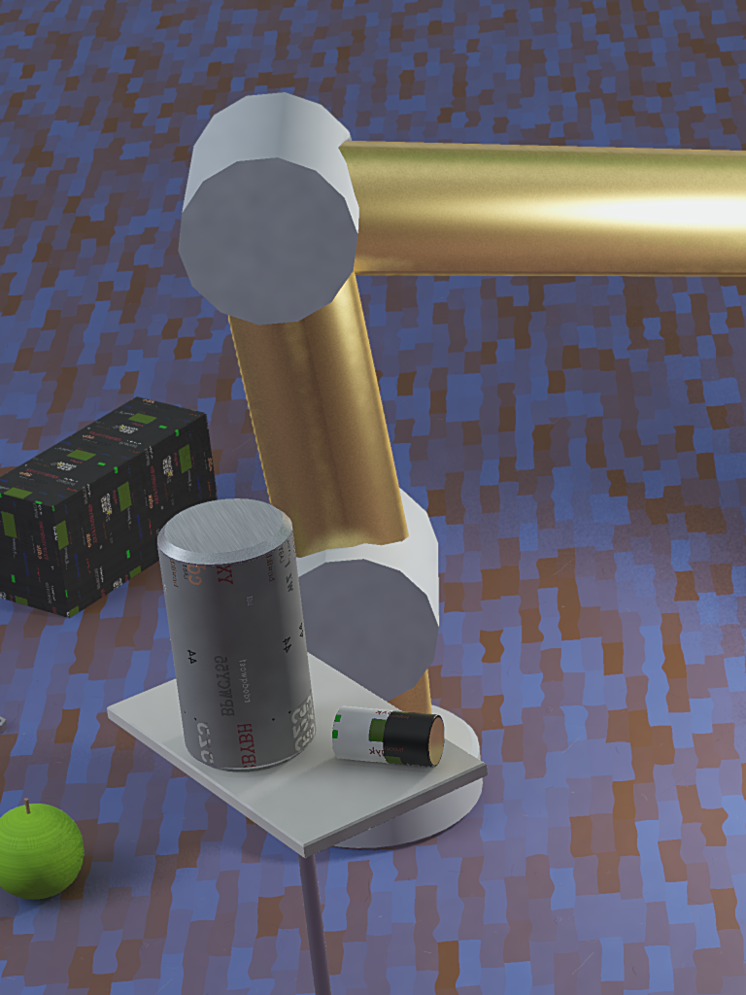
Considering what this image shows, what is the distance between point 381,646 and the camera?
198.3 centimetres

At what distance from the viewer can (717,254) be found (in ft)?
6.659

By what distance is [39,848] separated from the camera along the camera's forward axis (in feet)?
6.535

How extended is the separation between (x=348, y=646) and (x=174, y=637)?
0.412 meters

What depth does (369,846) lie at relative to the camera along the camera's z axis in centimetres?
203.3

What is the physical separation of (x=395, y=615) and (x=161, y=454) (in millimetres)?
475

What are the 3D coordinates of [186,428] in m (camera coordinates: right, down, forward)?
(-0.139, -0.051, 2.422)

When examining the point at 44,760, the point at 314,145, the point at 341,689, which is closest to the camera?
the point at 341,689

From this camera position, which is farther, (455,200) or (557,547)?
(557,547)

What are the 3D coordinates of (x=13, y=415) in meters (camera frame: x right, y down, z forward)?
(-0.300, -0.068, 2.694)

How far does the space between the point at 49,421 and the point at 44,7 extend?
1.161 meters

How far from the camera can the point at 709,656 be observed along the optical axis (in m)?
2.219

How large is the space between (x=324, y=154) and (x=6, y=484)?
0.564m

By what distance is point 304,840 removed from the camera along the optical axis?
153.6cm

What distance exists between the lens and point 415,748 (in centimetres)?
157.2

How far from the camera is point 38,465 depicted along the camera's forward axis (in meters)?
2.380

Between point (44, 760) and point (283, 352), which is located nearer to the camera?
point (283, 352)

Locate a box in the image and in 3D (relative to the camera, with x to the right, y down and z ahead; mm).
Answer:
(100,504), at (-199, 5, 2359)
